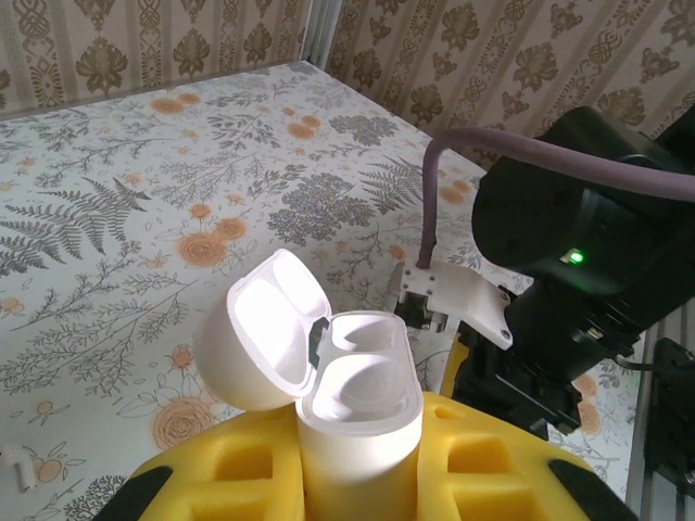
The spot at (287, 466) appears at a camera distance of 63 mm.
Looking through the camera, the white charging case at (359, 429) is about 63 mm away.
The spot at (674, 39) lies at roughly 551 mm from the camera.
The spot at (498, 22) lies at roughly 656 mm from the camera.
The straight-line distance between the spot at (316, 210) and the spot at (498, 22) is 442 mm.
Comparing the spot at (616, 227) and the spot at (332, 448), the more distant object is the spot at (616, 227).
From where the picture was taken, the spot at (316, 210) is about 504 mm away.
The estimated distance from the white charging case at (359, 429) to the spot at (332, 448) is 5 mm.
